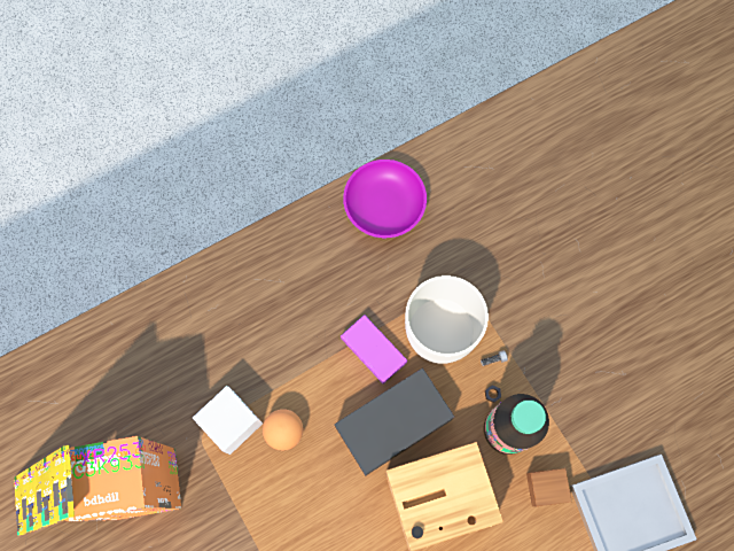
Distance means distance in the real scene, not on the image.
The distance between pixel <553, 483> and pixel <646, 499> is 103 millimeters.
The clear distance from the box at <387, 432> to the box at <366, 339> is 12 millimeters.
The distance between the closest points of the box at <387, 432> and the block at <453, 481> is 9 millimeters.
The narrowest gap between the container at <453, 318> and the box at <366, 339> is 14 millimeters.
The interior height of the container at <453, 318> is 72 millimeters.
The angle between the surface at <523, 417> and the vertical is 90 deg.
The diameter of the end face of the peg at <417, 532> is 12 millimeters.
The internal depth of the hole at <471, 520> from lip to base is 12 millimeters.
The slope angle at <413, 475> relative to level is 0 deg.
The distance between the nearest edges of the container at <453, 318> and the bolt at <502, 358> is 16 millimeters.
